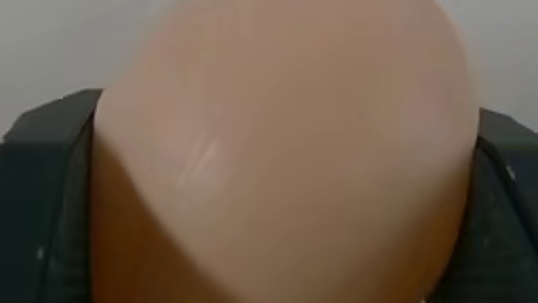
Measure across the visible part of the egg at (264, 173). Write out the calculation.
Real size ≈ 3.6 cm
Edges: (93, 173), (469, 173)
Size in the image = 469 − 93 = 376 px
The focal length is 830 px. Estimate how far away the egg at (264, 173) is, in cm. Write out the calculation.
Depth = focal length × real size / size in the image = 830 × 3.6 / 376 = 7.9 cm
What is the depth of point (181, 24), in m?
0.084
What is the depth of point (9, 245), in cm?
6.5
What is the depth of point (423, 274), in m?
0.079
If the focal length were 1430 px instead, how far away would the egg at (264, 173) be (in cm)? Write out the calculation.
Depth = focal length × real size / size in the image = 1430 × 3.6 / 376 = 13.7 cm
